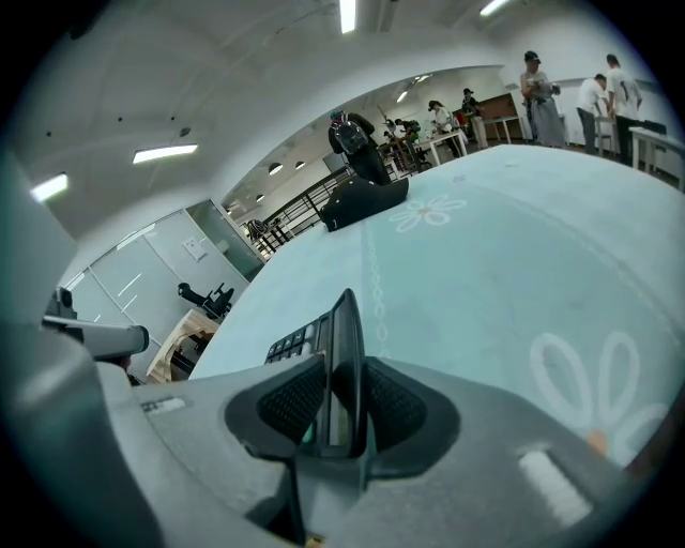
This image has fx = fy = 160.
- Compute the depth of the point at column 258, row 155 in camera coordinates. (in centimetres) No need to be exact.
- 278 centimetres
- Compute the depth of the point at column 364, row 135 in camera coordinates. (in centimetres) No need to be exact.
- 162 centimetres
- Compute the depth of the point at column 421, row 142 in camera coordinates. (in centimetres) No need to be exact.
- 254 centimetres
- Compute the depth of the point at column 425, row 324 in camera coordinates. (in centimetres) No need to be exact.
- 13 centimetres
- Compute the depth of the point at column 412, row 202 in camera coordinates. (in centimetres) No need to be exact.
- 35 centimetres
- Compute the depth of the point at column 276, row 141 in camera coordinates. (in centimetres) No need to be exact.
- 265 centimetres
